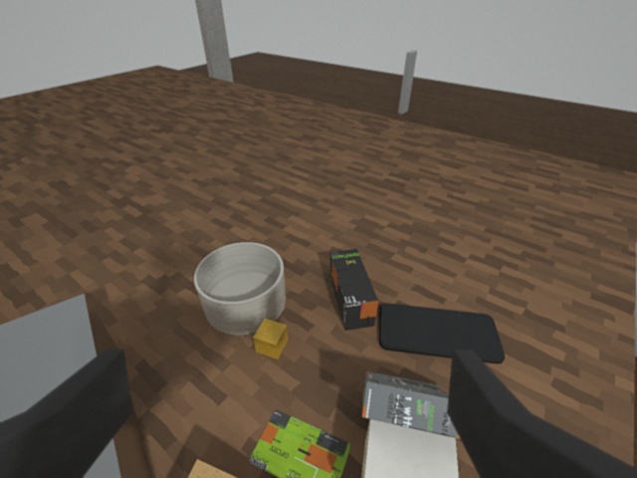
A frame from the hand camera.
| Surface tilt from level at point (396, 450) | 0° |
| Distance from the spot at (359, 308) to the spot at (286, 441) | 16 cm |
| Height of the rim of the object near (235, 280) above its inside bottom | 6 cm |
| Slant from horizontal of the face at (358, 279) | 0° |
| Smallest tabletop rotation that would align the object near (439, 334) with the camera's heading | 82° |
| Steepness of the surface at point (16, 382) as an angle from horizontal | 0° |
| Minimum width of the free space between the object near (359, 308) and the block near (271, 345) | 7 cm |
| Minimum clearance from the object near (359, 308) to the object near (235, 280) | 7 cm |
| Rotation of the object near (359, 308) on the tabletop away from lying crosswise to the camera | 80° |
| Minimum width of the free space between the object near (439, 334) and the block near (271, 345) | 12 cm |
